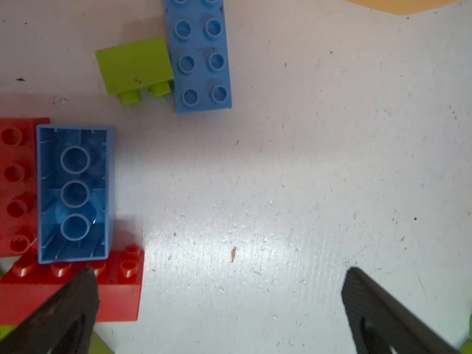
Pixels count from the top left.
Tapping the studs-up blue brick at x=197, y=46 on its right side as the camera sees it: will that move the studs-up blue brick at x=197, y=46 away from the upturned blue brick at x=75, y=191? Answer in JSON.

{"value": "no"}

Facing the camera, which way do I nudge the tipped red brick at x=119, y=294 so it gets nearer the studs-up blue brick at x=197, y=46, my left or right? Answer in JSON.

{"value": "left"}

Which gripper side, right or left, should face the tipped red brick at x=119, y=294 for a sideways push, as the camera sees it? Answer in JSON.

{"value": "left"}

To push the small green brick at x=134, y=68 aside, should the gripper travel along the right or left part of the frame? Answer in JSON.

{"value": "left"}

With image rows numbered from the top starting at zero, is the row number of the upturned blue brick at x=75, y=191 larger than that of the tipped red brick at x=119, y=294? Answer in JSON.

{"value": "no"}

